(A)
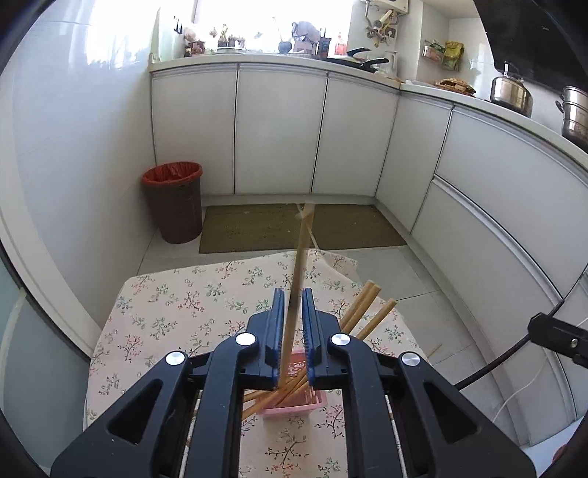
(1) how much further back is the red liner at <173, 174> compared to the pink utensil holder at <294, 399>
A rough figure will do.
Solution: It's 67 cm farther away.
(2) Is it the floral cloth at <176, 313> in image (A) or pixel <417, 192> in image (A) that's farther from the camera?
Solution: Pixel <417, 192> in image (A) is the farther one.
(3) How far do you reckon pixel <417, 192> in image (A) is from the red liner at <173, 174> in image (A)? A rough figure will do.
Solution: It's about 112 cm.
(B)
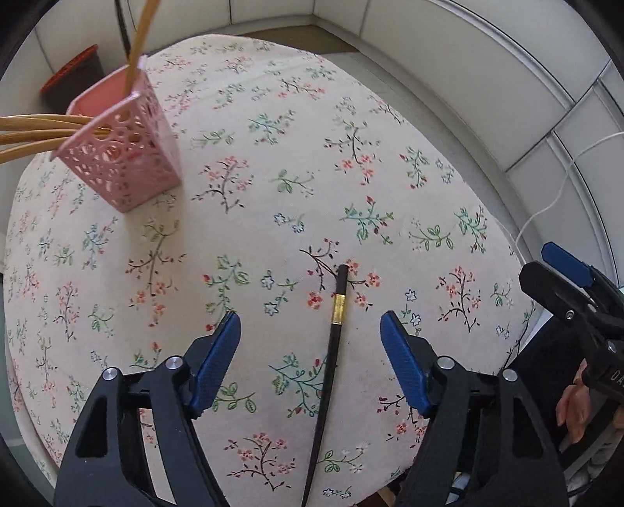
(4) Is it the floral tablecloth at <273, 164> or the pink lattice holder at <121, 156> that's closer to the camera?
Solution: The pink lattice holder is nearer.
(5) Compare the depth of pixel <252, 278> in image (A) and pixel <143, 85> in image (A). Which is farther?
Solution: Pixel <143, 85> in image (A) is further.
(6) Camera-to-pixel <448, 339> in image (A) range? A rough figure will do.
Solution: It's about 64 cm away.
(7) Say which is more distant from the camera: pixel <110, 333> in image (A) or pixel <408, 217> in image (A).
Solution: Pixel <408, 217> in image (A) sits farther back.
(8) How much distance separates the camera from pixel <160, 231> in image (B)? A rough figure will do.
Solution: Around 17 cm.
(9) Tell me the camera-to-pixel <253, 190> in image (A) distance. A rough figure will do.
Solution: The camera is 114 cm from pixel <253, 190> in image (A).
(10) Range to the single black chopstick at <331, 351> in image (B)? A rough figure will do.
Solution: Estimated at 15 cm.
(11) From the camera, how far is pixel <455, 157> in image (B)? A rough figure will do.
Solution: 59 cm or so.
